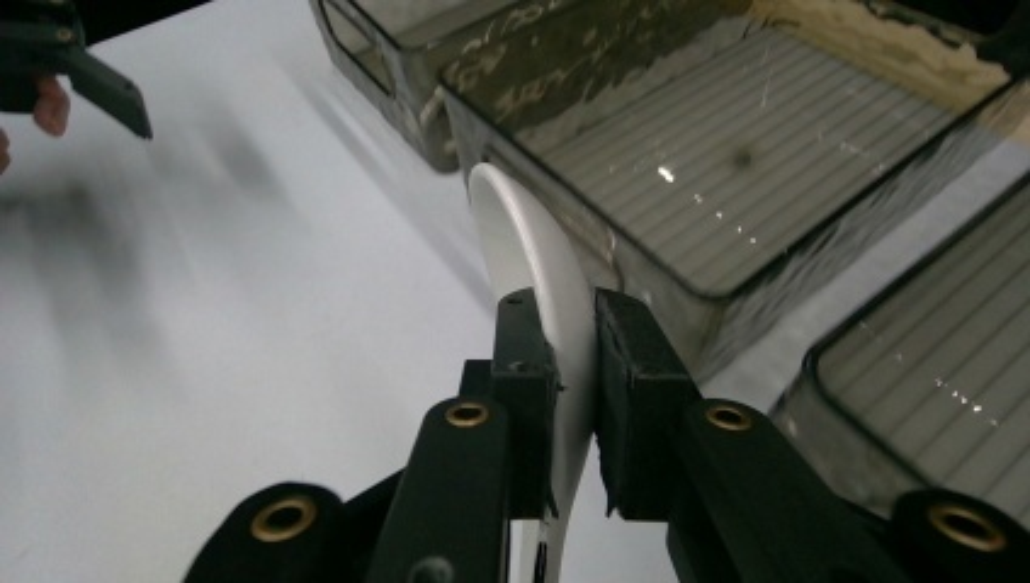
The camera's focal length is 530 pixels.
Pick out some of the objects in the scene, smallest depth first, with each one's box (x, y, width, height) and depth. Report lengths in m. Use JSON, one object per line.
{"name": "clear gray plastic bin", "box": [772, 175, 258, 352], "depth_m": 0.203}
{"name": "clear gray plastic bin", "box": [445, 0, 566, 379], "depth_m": 0.280}

